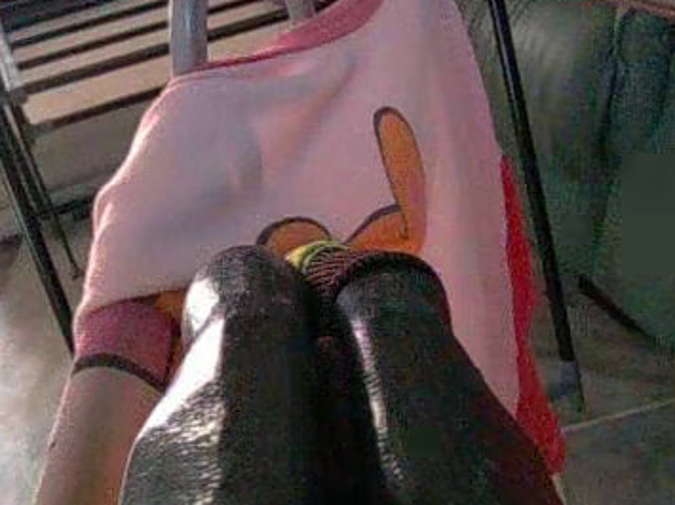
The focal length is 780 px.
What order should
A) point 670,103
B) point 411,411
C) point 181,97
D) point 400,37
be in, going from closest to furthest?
point 411,411, point 181,97, point 400,37, point 670,103

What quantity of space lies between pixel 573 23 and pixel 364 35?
72.7cm

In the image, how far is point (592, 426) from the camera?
952 millimetres

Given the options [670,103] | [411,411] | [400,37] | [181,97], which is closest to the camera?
[411,411]

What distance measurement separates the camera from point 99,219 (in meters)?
0.14

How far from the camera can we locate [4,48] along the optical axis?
74.2 cm

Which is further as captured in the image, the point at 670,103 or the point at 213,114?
the point at 670,103

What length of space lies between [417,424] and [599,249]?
1021 millimetres

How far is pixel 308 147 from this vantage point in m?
0.19

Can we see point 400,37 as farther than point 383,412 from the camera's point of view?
Yes

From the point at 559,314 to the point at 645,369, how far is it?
16.7cm

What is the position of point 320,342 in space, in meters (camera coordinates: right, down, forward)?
(-0.002, 0.010, 0.082)

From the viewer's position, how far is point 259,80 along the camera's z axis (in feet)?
0.60

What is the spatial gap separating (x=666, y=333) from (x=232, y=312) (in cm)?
100.3

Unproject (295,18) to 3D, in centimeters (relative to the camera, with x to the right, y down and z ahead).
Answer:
(-1.3, -7.2, 23.3)

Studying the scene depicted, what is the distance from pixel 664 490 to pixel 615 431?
85 mm

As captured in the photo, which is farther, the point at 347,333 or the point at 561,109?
the point at 561,109

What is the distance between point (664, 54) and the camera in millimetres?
810

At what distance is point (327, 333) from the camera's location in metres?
0.08

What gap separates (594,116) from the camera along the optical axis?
2.931 ft

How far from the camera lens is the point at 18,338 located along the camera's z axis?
114.1 cm

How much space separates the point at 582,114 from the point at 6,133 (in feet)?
2.04

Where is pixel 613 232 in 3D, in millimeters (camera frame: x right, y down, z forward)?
(342, -25, 993)
